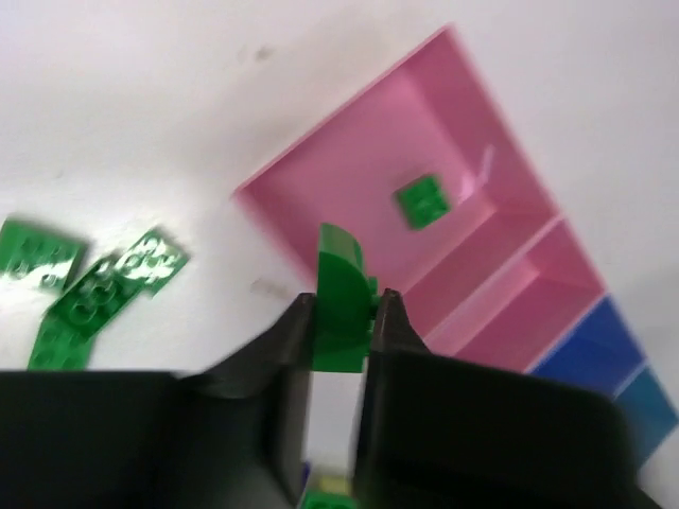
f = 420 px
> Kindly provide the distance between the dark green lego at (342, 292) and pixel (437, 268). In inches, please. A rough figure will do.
8 inches
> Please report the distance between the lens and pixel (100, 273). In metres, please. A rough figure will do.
0.27 metres
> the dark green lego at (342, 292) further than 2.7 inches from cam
Yes
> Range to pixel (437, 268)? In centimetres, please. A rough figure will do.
33 centimetres
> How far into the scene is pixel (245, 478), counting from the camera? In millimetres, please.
71 millimetres
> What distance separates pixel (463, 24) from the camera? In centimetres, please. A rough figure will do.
34 centimetres
